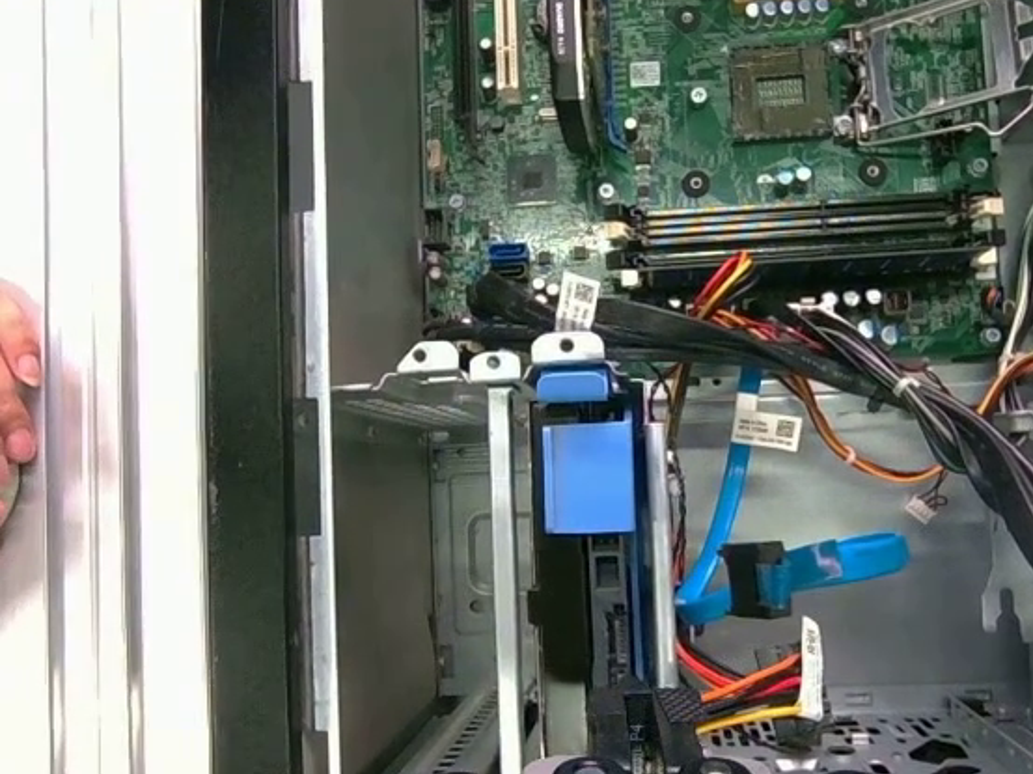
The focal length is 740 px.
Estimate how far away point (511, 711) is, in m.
0.178
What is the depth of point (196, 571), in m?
0.349
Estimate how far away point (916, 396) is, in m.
0.239
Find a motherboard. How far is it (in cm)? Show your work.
Location: (627, 137)
Opposite edges: (424, 170), (994, 170)
Span in pixels = 994 − 424 = 570 px
Physical span ≈ 24.4 cm
Depth = focal length × physical span / span in pixels = 740 × 24.4 / 570 = 31.7 cm
